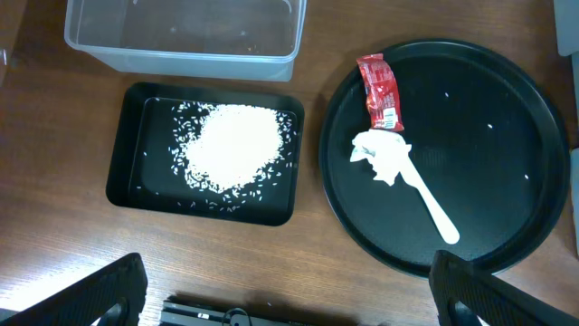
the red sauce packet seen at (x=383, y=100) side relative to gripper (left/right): Right.
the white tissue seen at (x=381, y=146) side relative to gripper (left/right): Right.
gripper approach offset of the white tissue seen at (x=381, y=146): 0.317 meters.
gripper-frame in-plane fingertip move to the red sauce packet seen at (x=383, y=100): 0.136 meters to the right, then 0.036 meters down.
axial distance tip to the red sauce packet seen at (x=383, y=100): 0.358 meters.
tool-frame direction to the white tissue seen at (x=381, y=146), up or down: Down.
